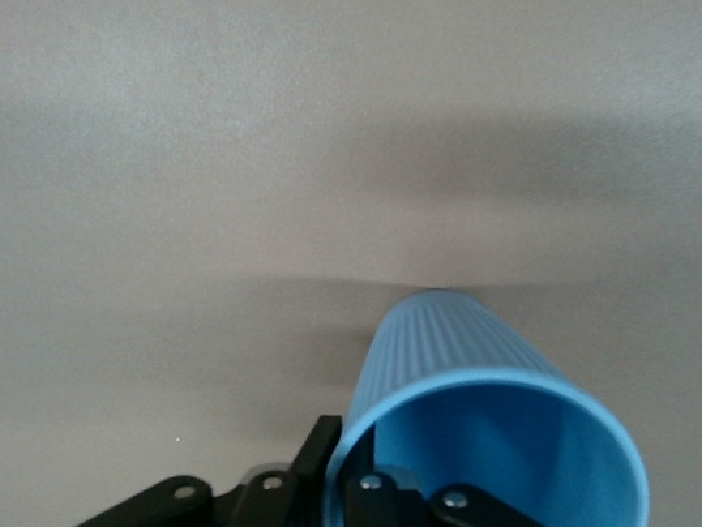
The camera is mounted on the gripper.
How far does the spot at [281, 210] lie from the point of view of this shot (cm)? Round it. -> Depth: 22 centimetres.
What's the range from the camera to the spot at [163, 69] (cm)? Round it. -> It's roughly 20 centimetres from the lens.
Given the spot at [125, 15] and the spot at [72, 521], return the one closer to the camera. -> It's the spot at [125, 15].
